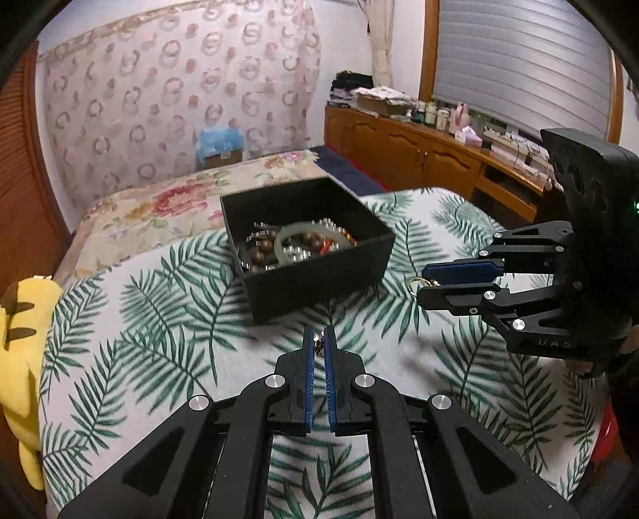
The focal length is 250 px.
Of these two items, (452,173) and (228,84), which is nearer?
(452,173)

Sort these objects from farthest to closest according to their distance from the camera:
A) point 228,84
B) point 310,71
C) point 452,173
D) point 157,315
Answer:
point 310,71, point 228,84, point 452,173, point 157,315

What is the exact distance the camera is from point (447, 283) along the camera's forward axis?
160 millimetres

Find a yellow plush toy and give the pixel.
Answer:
[20,319]

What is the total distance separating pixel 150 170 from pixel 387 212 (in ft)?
6.42

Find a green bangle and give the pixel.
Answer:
[304,244]

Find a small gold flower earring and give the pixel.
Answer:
(318, 342)

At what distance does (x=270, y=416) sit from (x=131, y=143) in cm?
208.3

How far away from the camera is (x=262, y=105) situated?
63.75 inches

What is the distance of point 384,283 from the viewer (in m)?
0.23

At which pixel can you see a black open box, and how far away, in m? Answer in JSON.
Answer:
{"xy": [320, 280], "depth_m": 0.189}

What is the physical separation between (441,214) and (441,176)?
1126mm

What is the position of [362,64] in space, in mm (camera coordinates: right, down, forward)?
(395, -1903, 1631)

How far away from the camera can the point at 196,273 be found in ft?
0.76

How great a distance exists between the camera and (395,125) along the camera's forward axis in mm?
1366

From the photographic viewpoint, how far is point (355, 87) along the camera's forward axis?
5.316 feet

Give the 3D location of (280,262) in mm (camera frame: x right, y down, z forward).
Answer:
(-31, -7, 197)

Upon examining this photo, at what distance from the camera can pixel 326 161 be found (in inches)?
49.16

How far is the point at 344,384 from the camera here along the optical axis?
0.08 meters

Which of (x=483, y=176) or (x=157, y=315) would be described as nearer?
(x=157, y=315)

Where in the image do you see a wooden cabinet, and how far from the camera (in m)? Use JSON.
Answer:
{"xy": [419, 156], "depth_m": 1.304}

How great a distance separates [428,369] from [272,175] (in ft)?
3.69

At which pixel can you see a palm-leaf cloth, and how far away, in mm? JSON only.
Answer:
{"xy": [160, 319], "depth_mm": 186}
